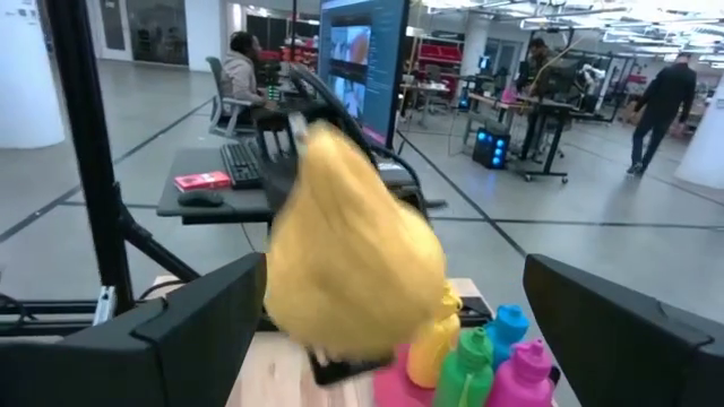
[INFO] farthest of pixel (523, 356) and pixel (312, 101): pixel (523, 356)
[INFO] less depth (pixel (646, 339) vs pixel (533, 167)): pixel (646, 339)
[INFO] pixel (615, 77) depth (from camera): 5.973 m
